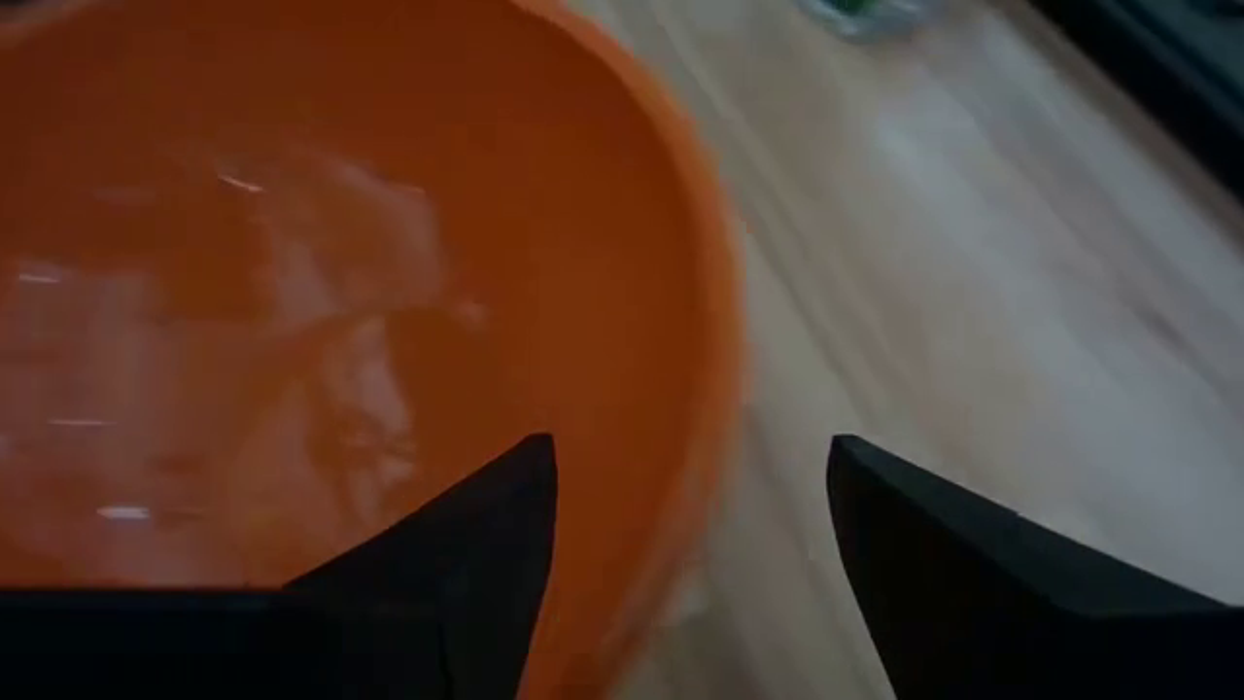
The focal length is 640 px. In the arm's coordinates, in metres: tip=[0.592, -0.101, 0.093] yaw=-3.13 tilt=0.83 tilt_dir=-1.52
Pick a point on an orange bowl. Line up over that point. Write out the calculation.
Orange bowl: pixel (364, 244)
Spot straight below the gripper: (686, 462)
Error right in the picture ≈ -0.106 m
Error up in the picture ≈ 0.100 m
Picture right, in the arm's axes = (cos(yaw), sin(yaw)) = (cos(-3.13), sin(-3.13)) = (-1.000, -0.012)
Picture up, in the arm's axes = (-sin(yaw), cos(yaw)) = (0.012, -1.000)
Move = error right × picture right + error up × picture up = -0.106 × (-1.000, -0.012) + 0.100 × (0.012, -1.000) = (0.107, -0.099) m
New position = tip + move = (0.592, -0.101) + (0.107, -0.099) = (0.699, -0.200) m
Distance to move = √(0.107² + (-0.099)²) = 0.146 m
Lined up before moving (within 0.02 m)? 0.146 ≥ 0.02, so no
